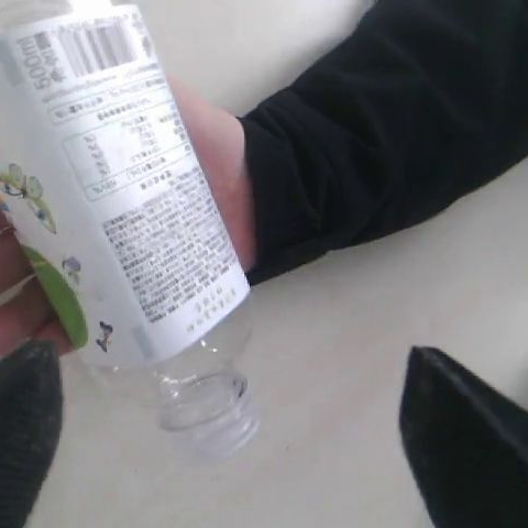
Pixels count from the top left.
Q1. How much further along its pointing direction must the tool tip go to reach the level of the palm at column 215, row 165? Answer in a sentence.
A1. Only counting the approach direction, the palm at column 215, row 165 is forward of the fingertip plane by 0.113 metres.

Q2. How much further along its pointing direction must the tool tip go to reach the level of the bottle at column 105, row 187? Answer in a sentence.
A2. Only counting the approach direction, the bottle at column 105, row 187 is forward of the fingertip plane by 0.044 metres.

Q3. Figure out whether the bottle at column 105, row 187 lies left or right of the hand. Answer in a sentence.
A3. The bottle at column 105, row 187 is positioned to the gripper's left.

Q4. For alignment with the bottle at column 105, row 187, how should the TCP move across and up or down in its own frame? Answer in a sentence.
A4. Aligning the claw with the bottle at column 105, row 187 in gripper coordinates takes 0.037 metres left and 0.033 metres up.

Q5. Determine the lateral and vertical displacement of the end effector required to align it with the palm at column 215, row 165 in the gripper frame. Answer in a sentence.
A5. To line the gripper up with the palm at column 215, row 165 in its own frame, it should move 0.009 metres left and 0.023 metres up.

